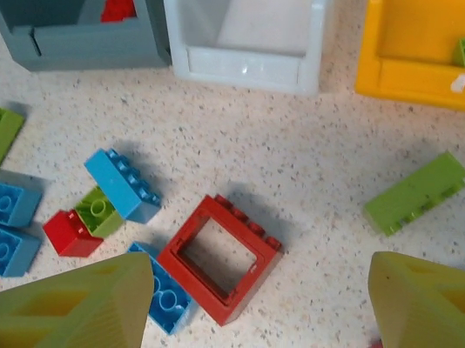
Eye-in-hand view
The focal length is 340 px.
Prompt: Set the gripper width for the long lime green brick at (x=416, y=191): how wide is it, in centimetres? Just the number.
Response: 2.4

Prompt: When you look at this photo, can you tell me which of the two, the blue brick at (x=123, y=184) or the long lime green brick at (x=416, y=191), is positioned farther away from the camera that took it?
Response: blue brick

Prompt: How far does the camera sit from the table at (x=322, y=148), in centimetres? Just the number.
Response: 26.5

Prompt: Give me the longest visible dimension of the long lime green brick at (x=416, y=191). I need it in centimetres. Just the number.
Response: 6.6

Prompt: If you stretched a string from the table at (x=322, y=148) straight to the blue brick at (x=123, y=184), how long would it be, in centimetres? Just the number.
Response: 15.5

